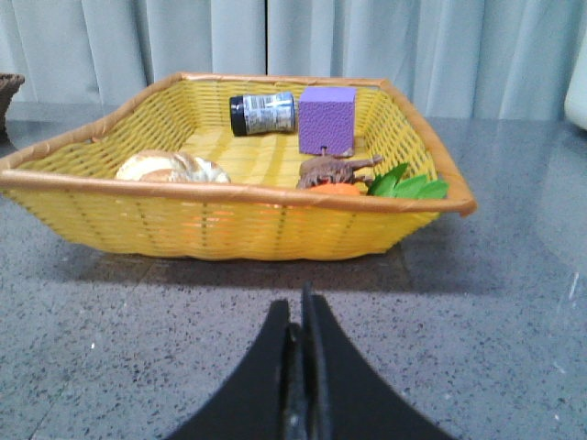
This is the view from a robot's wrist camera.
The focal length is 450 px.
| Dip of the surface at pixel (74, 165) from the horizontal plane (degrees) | 58 degrees |
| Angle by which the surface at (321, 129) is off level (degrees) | 86 degrees |
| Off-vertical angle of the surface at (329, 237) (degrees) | 30 degrees |
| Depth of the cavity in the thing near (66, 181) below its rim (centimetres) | 6.9 cm |
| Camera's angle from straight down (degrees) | 64 degrees |
